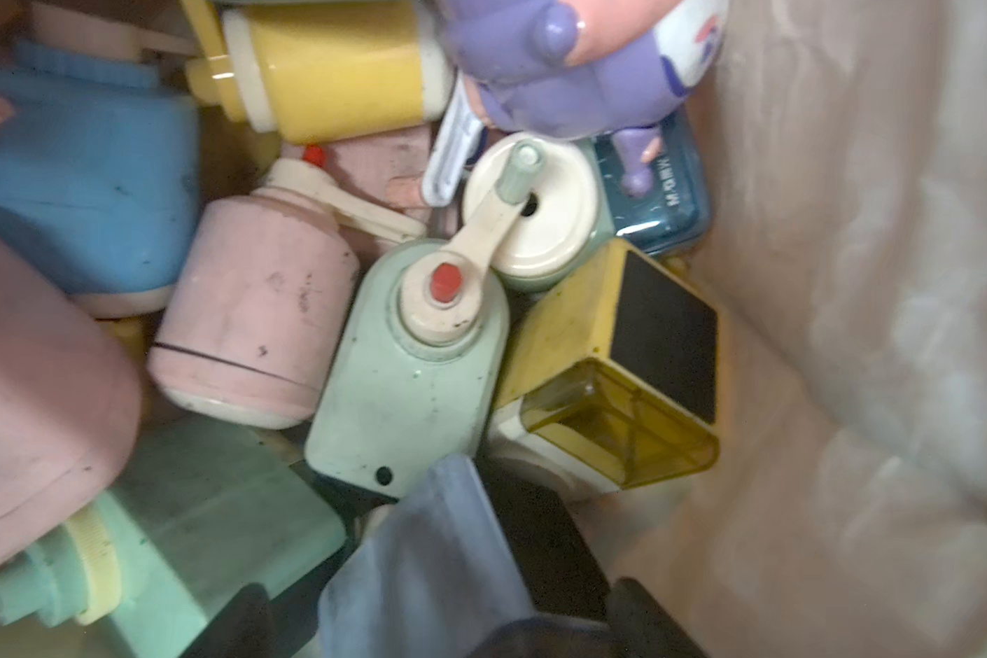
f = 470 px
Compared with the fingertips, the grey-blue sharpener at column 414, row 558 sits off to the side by 0.7 cm left.
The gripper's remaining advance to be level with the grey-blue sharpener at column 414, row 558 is 2.6 cm.
